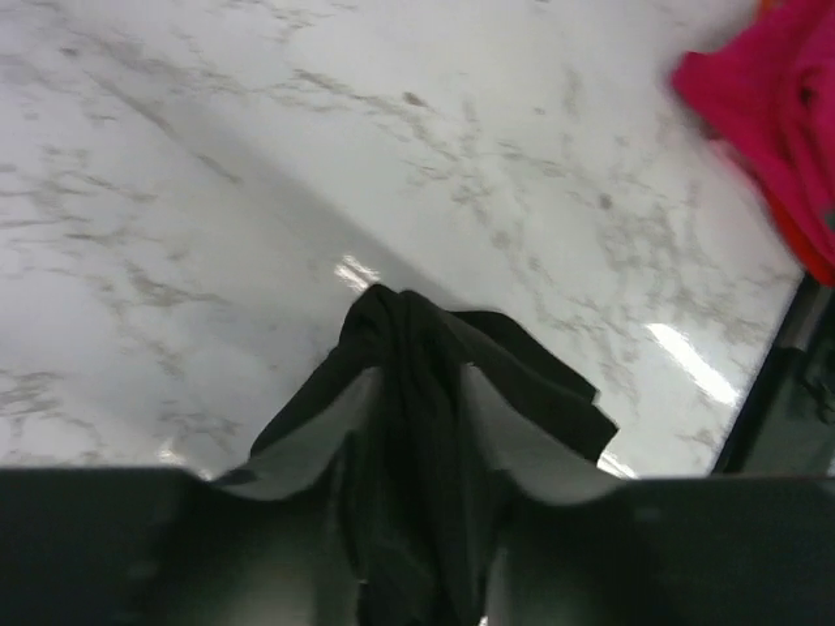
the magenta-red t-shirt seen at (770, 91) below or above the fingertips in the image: above
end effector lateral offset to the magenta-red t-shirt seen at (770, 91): right 10.3 inches
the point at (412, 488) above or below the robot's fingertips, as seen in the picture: below
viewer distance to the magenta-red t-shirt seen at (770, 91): 14.9 inches
